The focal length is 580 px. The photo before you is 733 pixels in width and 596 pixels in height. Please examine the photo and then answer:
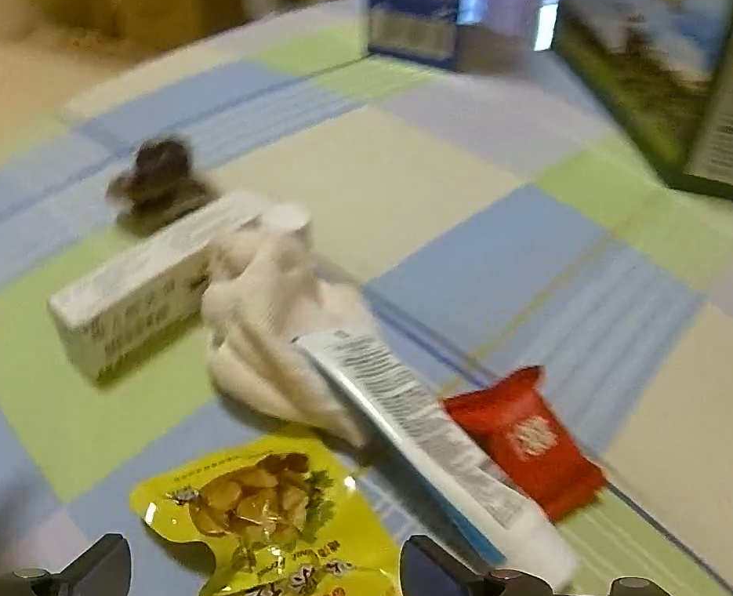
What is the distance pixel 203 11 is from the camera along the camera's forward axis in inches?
43.20

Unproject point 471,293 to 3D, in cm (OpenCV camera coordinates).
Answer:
(5.7, -0.3, 31.5)

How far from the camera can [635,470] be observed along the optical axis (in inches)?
9.66

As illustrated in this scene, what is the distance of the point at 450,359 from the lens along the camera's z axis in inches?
11.05

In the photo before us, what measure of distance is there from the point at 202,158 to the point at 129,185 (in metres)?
0.09

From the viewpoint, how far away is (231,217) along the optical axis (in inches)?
11.28

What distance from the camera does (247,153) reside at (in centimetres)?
39.9

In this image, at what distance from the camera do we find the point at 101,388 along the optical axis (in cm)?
24.8

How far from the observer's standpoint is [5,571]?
0.18 m

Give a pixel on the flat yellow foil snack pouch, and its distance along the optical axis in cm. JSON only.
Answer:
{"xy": [284, 554], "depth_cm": 18.8}

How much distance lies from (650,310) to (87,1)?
4.889 feet

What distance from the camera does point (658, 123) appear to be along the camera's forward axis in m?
0.43

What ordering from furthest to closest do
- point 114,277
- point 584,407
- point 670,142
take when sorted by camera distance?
point 670,142
point 584,407
point 114,277

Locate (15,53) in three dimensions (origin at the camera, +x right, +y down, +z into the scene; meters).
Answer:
(-0.916, -0.729, 1.323)

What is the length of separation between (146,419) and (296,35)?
47.0 cm

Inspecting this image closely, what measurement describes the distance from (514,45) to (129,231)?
48.9 cm

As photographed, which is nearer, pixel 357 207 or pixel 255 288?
pixel 255 288

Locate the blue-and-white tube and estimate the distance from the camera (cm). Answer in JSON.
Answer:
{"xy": [425, 436], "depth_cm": 21.6}
